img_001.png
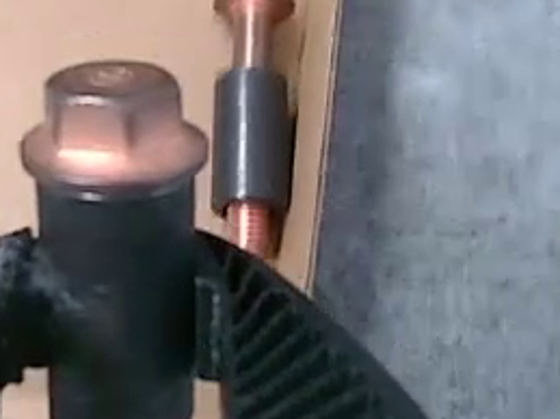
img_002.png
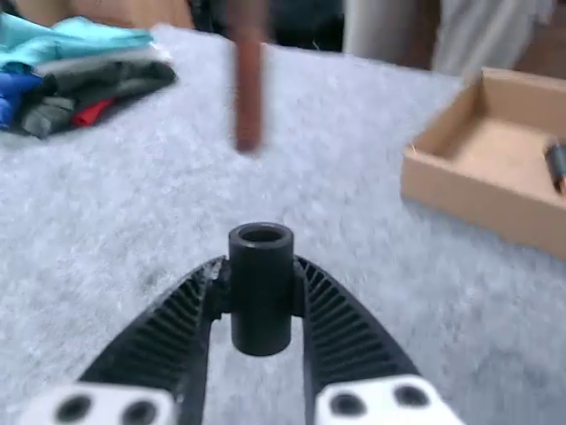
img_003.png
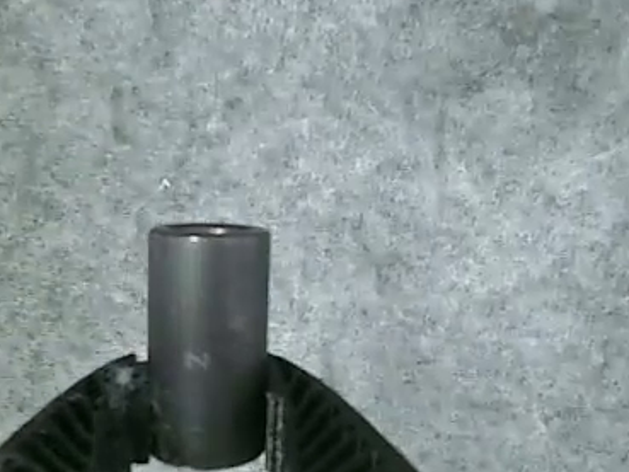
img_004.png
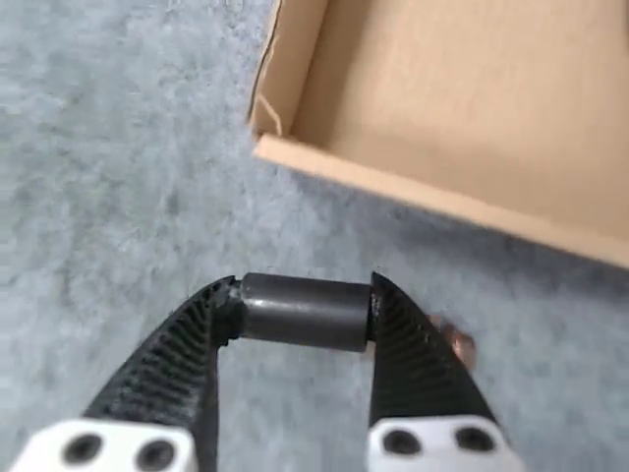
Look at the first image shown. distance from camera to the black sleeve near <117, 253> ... 11.4cm
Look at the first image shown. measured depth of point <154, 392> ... 12.4cm
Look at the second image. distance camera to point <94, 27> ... 48.8cm
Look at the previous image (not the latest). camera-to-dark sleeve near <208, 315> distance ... 11.7cm
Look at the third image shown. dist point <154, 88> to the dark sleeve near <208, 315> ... 7.9cm
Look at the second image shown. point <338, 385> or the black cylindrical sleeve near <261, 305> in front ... Point <338, 385>
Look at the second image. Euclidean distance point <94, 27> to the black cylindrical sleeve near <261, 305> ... 49.8cm
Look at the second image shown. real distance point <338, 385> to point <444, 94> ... 40.2cm
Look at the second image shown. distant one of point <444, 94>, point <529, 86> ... Point <444, 94>
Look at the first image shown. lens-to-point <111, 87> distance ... 11.0cm
